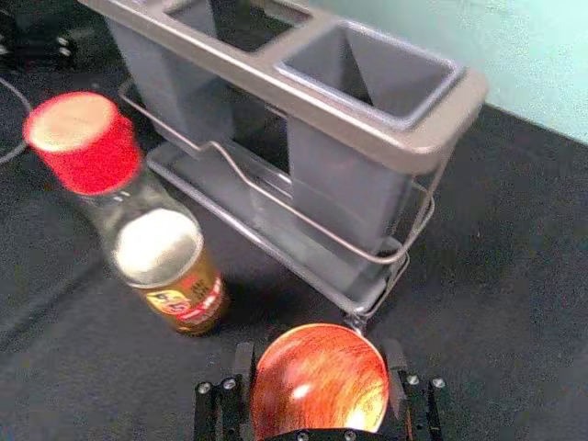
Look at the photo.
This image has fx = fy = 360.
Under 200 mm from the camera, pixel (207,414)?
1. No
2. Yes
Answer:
2
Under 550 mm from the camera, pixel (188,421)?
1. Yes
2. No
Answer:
1
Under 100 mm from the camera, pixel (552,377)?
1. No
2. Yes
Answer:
1
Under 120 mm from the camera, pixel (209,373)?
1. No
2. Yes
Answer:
1
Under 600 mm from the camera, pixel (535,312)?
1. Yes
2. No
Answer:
1
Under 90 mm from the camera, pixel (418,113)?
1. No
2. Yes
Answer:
1
